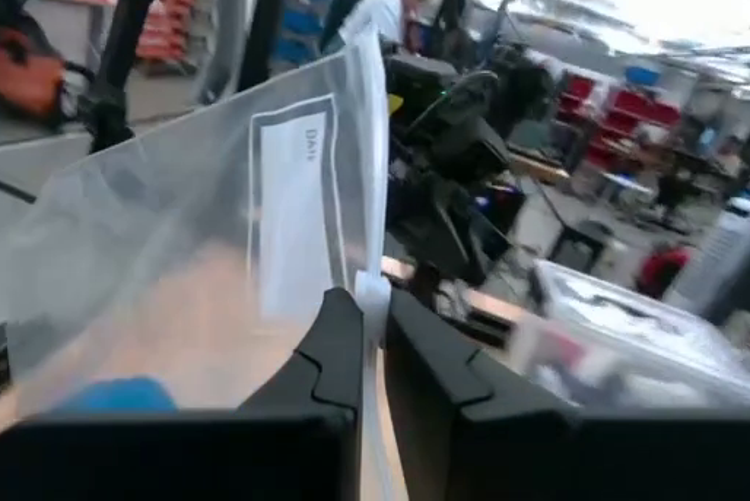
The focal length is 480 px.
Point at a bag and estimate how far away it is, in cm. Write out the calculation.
Pixel: (25, 67)
Edge pixels: (5, 105), (56, 49)
Apparent span = sqrt((56 - 5)^2 + (105 - 49)^2) = 76 px
Physical span ≈ 47.4 cm
Depth = focal length * physical span / apparent span = 480 * 47.4 / 76 = 299.4 cm
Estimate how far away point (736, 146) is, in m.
4.299
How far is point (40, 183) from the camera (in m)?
2.407
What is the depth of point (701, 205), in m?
4.298
